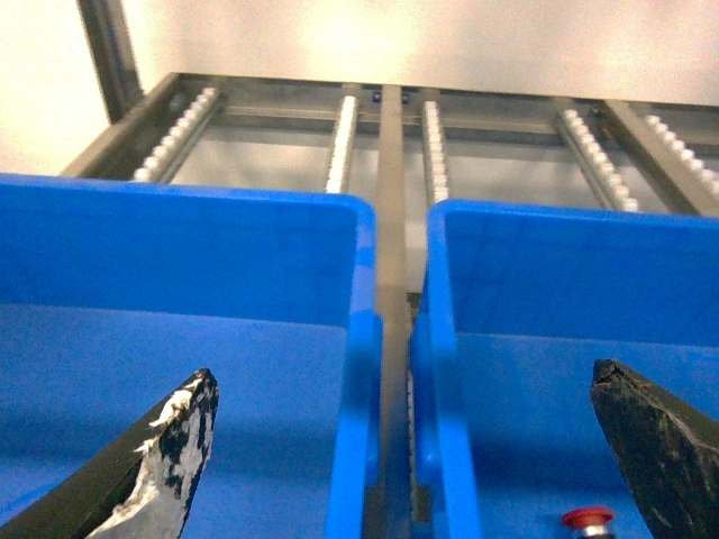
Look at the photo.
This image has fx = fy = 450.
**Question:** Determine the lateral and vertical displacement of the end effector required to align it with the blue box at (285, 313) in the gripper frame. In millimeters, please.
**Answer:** 91 millimeters to the left, 190 millimeters down

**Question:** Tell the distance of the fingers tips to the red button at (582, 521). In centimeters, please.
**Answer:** 30.9 centimeters

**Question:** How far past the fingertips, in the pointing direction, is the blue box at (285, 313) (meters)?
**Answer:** 0.305 meters

